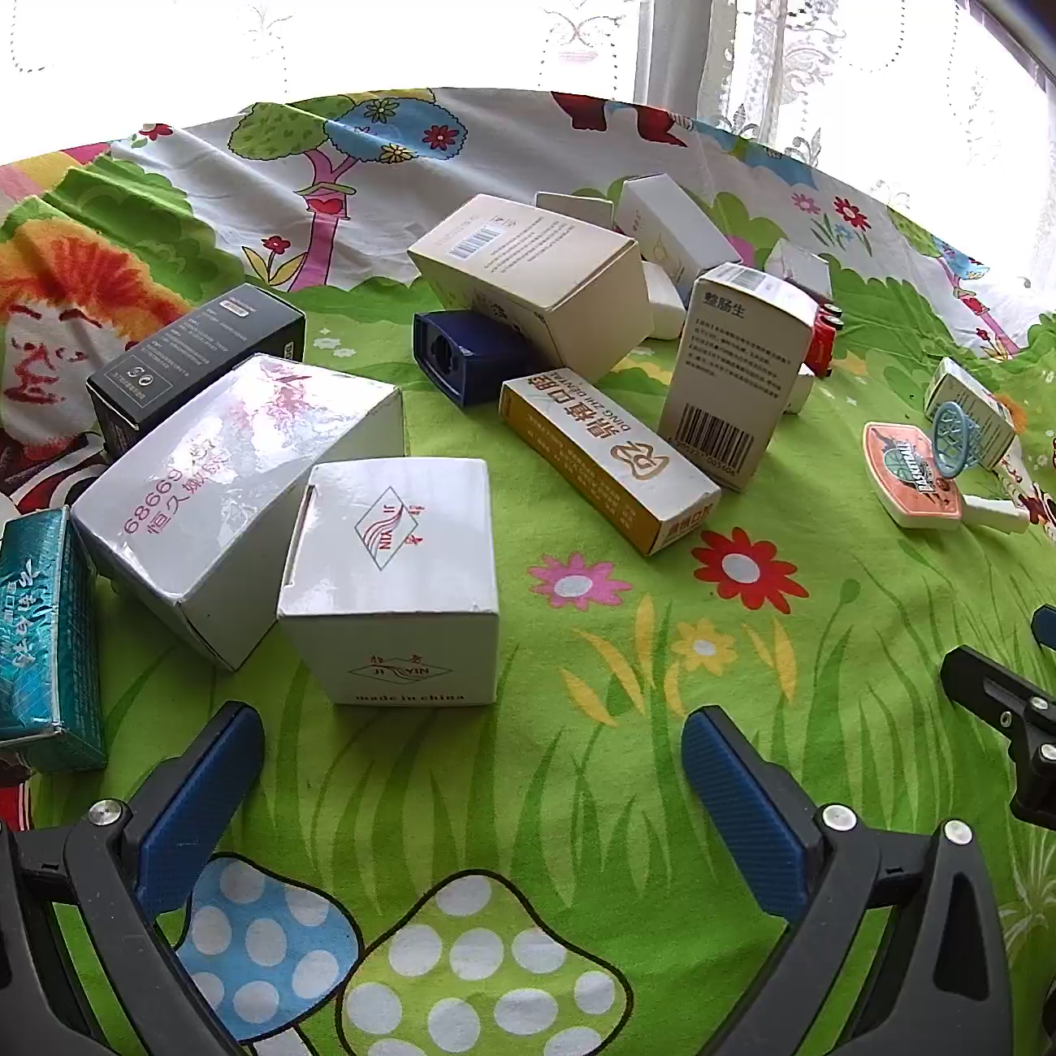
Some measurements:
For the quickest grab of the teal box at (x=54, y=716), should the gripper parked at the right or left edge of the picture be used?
Left
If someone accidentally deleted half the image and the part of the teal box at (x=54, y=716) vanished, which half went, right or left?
Left
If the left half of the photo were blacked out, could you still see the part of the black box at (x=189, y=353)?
No
